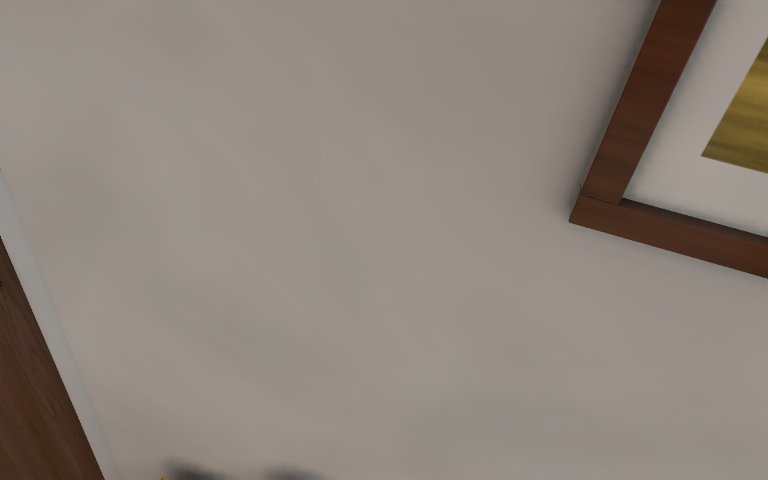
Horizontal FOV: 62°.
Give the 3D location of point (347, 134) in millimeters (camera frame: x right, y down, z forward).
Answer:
(-31, -89, 546)

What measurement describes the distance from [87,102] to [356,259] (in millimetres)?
298

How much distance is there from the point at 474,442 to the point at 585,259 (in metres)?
0.342

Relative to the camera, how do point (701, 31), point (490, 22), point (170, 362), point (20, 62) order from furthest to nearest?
point (170, 362) > point (20, 62) > point (490, 22) > point (701, 31)

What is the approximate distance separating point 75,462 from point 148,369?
0.563m

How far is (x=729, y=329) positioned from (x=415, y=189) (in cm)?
29.9

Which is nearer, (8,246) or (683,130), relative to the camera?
(683,130)

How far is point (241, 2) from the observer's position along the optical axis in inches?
19.43

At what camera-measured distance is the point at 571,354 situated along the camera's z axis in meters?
0.641

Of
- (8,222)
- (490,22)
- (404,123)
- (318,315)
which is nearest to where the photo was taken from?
(490,22)

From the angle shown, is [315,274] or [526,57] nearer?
[526,57]

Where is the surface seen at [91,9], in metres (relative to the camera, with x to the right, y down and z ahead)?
(-0.246, -0.193, 0.540)

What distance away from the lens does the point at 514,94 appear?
0.476m

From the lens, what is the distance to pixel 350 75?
50.7cm

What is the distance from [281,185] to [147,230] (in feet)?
0.663

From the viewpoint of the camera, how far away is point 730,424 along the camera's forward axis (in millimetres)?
638

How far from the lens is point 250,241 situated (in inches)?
26.58

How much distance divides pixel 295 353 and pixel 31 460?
0.962m

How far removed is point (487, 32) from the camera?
451 millimetres

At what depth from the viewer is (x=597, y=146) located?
1.553 ft

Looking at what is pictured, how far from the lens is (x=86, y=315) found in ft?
2.890

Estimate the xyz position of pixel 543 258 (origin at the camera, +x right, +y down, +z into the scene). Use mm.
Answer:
(141, 16, 570)
